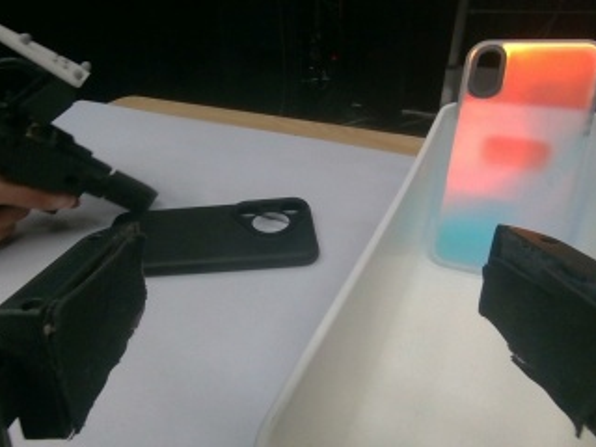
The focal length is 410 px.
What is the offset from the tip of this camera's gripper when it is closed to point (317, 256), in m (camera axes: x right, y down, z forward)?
(0.012, 0.017, 0.179)

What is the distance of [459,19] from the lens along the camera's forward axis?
57.60 inches

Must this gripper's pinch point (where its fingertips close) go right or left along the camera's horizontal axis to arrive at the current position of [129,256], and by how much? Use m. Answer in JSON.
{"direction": "left", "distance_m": 0.038}

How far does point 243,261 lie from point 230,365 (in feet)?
0.267

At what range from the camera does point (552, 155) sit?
0.863 feet

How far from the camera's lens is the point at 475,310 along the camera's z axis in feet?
0.816

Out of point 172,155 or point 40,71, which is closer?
point 40,71

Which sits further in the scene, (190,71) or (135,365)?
(190,71)

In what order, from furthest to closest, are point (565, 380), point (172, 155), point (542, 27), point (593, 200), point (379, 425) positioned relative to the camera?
1. point (542, 27)
2. point (172, 155)
3. point (593, 200)
4. point (379, 425)
5. point (565, 380)

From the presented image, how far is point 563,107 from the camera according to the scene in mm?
255

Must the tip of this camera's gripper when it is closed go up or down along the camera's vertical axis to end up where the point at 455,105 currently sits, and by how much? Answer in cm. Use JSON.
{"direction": "up", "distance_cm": 8.6}

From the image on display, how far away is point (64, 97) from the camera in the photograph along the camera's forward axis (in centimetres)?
27.3

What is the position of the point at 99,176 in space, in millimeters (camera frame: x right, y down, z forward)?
(-152, -36, 299)

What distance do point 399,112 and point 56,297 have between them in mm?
1801

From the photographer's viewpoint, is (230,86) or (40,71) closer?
(40,71)

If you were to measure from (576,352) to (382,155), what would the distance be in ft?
1.236

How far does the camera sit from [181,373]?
0.715ft

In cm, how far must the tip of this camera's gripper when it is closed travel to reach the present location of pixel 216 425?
12.9

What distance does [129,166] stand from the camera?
1.411 feet

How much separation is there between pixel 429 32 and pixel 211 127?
1394mm

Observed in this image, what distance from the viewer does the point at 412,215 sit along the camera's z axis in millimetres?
220

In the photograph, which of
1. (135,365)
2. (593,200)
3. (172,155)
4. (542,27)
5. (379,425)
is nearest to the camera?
(379,425)

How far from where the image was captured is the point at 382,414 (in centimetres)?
19.6

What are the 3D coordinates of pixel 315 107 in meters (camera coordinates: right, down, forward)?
(0.078, -0.531, 1.856)

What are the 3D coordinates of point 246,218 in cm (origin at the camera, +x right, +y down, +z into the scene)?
(-4.2, -0.4, 32.4)

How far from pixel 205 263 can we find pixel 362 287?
0.160m

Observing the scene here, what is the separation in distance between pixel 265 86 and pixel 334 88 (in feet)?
1.723
